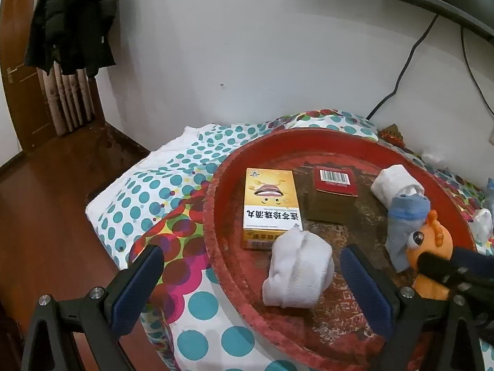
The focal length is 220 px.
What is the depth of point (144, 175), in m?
0.430
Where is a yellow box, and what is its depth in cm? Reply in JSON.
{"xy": [271, 209], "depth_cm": 19.1}
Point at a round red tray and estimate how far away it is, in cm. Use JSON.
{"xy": [332, 338], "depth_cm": 12.8}
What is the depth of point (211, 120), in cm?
74.8
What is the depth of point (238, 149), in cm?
25.3
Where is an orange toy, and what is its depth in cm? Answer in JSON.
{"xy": [433, 238], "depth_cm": 12.6}
